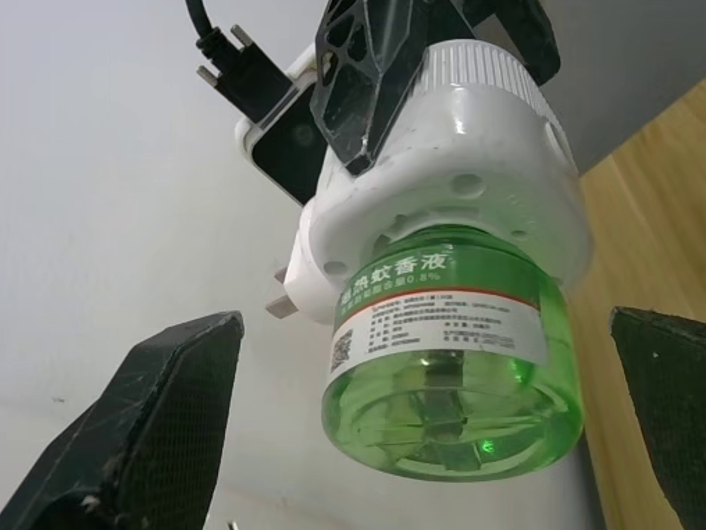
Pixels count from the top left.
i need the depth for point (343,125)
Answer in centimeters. 10.5
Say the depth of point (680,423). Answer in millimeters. 76
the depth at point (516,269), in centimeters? 9.3
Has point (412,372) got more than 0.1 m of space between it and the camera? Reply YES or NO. NO
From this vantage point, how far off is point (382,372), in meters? 0.086
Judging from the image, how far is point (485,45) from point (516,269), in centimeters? 4.8
